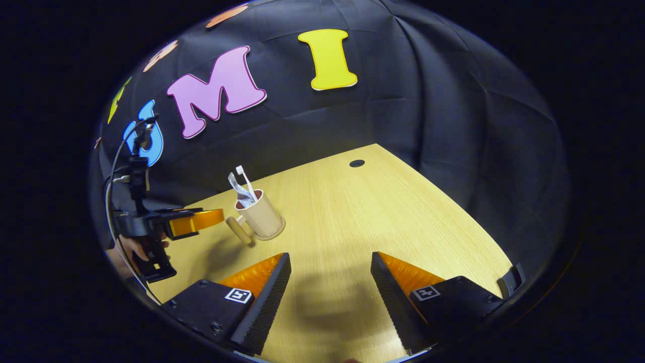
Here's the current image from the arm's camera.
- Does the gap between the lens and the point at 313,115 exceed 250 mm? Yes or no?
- yes
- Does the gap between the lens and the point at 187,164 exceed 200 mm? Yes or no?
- yes
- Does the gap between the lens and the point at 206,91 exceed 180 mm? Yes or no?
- yes
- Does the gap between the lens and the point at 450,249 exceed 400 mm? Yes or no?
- no
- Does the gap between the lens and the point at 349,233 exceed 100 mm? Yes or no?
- yes
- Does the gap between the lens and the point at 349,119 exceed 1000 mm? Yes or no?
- no
